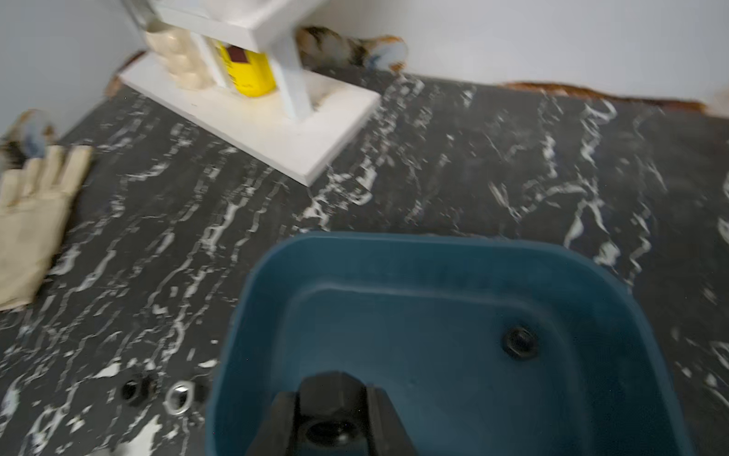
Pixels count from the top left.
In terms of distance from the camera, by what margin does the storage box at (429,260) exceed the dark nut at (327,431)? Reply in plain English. Roughly 14.1 centimetres farther from the camera.
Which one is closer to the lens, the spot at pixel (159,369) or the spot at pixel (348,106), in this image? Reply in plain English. The spot at pixel (159,369) is the nearer one.
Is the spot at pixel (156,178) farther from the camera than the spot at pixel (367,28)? no
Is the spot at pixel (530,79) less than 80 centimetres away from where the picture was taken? yes
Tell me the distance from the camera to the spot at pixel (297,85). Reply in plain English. Depth: 35.5 centimetres.
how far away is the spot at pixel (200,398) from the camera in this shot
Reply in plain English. Roughly 24.5 centimetres.
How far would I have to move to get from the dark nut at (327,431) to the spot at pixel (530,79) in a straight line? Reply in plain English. Close to 44.2 centimetres.
